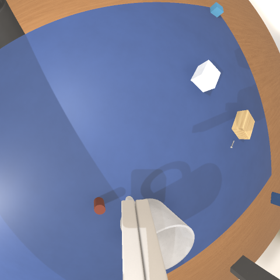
What horizontal-and-vertical displacement aligns the gripper with the cap seen at [99, 206], in m? 0.042 m left, 0.054 m down.
Find the gripper displacement, left-right and up-down in the camera view, that aligns it with the mug seen at [171, 237]. Give it in m. 0.072 m right, 0.129 m down.
To line the hand up with the block seen at [206, 76], how far left or right, and how far up or down, in m? 0.138 m right, 0.135 m up.
What's the remaining forward stroke to the block seen at [206, 76], in m? 0.132 m.
Forward distance along the gripper's axis, fingertips to the cap seen at [99, 206], in m? 0.058 m.
